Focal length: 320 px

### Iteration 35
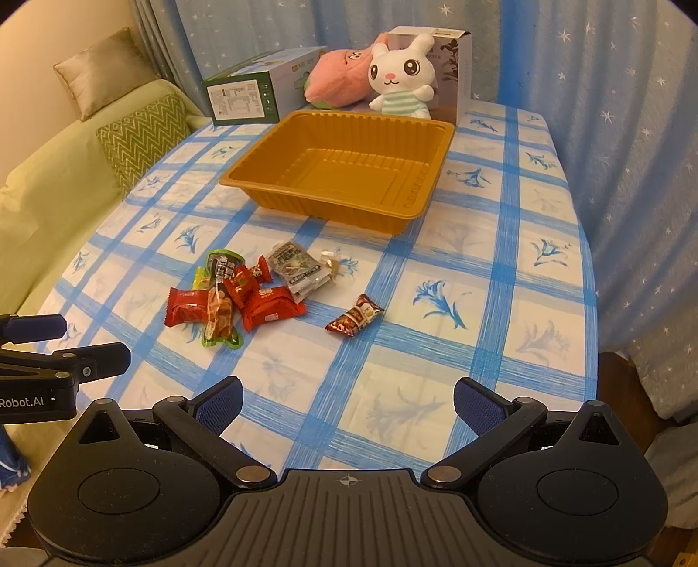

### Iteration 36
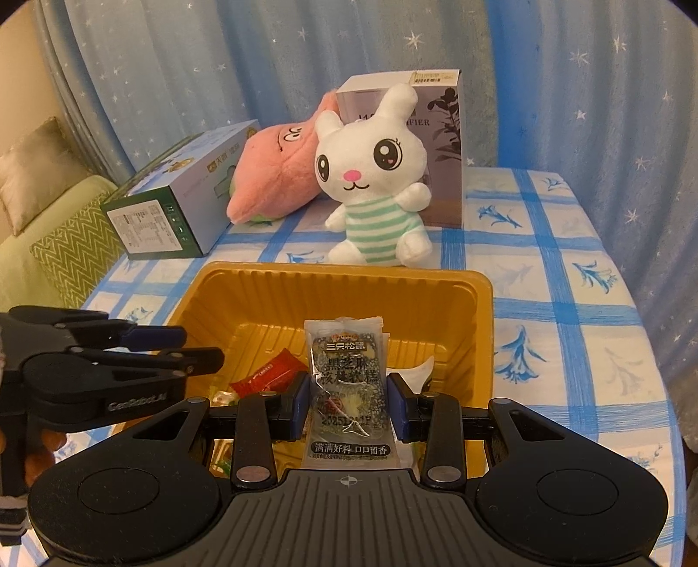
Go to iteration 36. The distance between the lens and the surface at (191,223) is 42 cm.
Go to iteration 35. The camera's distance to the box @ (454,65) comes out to 44 cm.
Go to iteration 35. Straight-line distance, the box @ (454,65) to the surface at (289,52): 44 cm.
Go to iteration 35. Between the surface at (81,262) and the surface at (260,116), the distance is 48 cm.
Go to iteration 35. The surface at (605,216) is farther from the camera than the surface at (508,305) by 29 cm.
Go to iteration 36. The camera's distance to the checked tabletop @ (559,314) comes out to 27 cm.
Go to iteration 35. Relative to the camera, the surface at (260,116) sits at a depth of 62 cm.
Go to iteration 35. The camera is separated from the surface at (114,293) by 39 cm.
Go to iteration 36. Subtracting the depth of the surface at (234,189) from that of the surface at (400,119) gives -16 cm.
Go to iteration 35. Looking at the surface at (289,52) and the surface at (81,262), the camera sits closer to the surface at (81,262).
